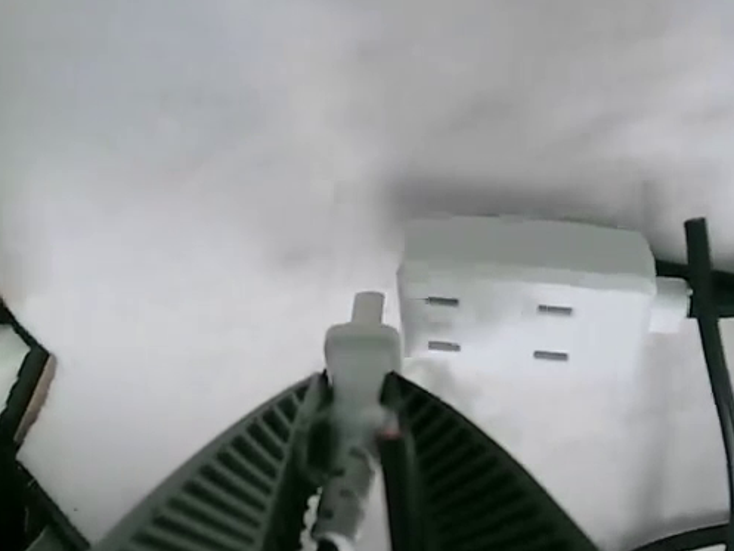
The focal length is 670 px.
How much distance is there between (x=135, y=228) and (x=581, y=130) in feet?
0.393

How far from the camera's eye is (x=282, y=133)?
0.535ft

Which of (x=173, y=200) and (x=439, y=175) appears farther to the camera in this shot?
(x=173, y=200)

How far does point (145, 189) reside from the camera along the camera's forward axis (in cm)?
18.0

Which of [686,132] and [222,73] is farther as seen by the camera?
[222,73]

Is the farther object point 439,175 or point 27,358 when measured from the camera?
point 27,358

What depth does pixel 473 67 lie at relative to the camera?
0.475 ft

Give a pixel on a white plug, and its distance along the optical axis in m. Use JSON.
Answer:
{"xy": [359, 349], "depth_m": 0.125}

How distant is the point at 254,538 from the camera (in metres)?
0.089

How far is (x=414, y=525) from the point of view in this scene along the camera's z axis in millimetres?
91

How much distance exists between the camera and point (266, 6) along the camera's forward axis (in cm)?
15.2

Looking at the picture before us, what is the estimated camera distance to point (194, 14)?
0.514 feet

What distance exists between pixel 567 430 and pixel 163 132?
0.131 metres

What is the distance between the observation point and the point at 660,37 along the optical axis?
0.436ft

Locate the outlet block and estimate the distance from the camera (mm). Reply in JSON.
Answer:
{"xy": [529, 291], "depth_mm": 144}

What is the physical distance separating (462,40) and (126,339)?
0.132 metres

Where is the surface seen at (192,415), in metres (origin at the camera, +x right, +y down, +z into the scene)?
(-0.055, 0.044, 0.211)

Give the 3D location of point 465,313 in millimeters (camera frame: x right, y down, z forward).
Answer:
(22, 9, 150)

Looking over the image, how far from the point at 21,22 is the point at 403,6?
98 mm
